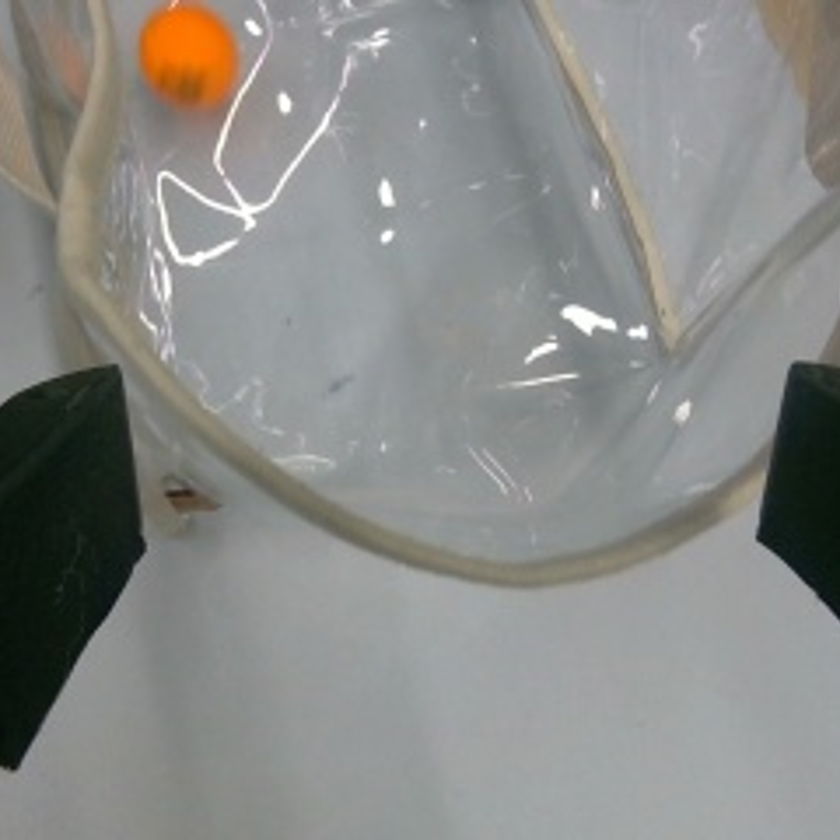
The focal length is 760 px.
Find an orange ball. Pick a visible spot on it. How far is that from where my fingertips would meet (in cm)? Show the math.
Where the fingertips would meet: pixel (458, 463), depth ≈ 11.2 cm
Orange ball: pixel (190, 50), depth ≈ 32.3 cm
Forward = object depth - fingertip depth = 32.3 - 11.2 = 21.1 cm
Right of the fingertips ≈ -9.7 cm
Down from the fingertips ≈ -16.4 cm
Total distance = √(forward² + right² + down²) = √(21.1² + (-9.7)² + (-16.4)²) = 28.4 cm
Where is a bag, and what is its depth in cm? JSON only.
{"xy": [456, 274], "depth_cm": 33.8}
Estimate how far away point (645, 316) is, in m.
0.336
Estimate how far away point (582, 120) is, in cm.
35.0
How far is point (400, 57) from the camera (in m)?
0.356
